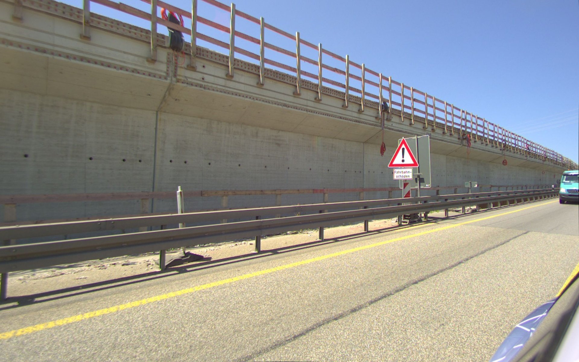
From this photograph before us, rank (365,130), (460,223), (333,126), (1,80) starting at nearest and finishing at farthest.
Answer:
(1,80), (460,223), (333,126), (365,130)

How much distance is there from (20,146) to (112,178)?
6.32 ft

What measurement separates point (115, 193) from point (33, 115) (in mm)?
2387

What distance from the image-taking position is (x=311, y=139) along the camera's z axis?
12510mm

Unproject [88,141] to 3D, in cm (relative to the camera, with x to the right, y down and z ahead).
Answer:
(-490, -86, 742)

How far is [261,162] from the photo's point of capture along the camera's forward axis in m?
10.8

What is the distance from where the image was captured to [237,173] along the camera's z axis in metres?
10.2

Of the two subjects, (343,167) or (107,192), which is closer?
(107,192)

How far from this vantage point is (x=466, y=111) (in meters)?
20.8

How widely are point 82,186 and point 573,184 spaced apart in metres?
27.3

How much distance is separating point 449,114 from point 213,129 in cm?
1561

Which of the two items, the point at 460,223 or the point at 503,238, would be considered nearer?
the point at 503,238

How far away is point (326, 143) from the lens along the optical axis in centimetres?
1313

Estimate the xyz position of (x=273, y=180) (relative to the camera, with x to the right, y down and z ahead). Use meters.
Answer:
(-0.46, 0.11, 11.18)

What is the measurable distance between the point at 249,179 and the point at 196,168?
1987mm

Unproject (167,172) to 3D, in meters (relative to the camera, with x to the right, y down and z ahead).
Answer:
(-3.42, -0.15, 8.68)

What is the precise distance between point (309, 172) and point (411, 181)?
163 inches

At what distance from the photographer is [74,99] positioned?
23.8ft

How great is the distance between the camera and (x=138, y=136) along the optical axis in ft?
26.8

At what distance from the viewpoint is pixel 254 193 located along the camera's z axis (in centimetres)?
875

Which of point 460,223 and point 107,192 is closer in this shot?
point 107,192

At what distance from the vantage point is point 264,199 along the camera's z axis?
10.9m

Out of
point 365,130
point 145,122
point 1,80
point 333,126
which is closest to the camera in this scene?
point 1,80
